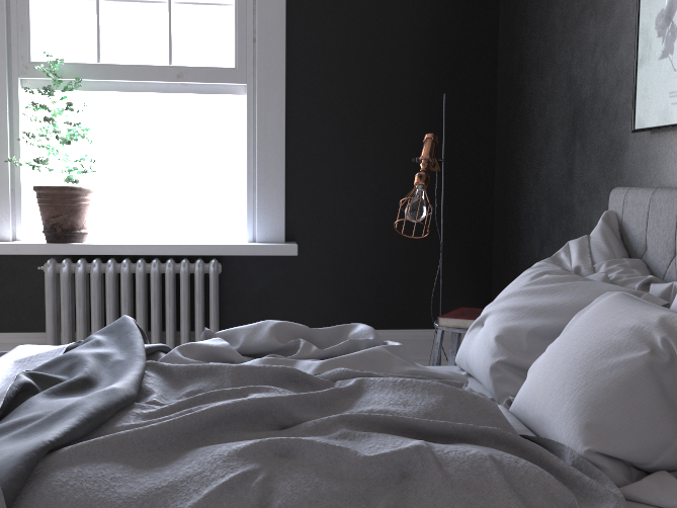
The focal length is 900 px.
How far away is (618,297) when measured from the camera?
99.6 inches

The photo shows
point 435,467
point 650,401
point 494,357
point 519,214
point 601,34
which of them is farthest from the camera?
point 519,214

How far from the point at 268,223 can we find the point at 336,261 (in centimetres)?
53

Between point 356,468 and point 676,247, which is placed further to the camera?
point 676,247

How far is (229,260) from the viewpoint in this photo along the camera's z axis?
19.1 feet

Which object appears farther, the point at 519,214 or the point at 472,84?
the point at 472,84

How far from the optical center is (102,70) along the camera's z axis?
5558 millimetres

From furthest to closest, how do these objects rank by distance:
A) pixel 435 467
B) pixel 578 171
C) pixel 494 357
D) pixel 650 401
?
pixel 578 171, pixel 494 357, pixel 650 401, pixel 435 467

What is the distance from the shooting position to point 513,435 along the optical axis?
216cm

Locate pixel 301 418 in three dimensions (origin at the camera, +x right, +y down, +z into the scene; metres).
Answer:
(-0.10, 0.43, 2.35)

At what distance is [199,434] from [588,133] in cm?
274

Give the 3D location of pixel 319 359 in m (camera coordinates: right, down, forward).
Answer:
(-0.06, 0.35, 3.00)

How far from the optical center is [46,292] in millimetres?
5370

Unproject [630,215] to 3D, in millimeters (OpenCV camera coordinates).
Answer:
(1105, -147, 3350)

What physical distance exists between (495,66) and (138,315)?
278 centimetres

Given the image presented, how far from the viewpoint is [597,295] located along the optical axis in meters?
2.83

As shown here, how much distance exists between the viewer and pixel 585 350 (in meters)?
2.29

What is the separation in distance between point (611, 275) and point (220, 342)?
137cm

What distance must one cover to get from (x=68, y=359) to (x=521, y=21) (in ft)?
12.0

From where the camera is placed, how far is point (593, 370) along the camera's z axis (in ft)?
7.27

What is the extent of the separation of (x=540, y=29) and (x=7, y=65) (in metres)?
3.16

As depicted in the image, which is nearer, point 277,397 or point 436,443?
point 436,443

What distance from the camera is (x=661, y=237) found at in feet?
10.1
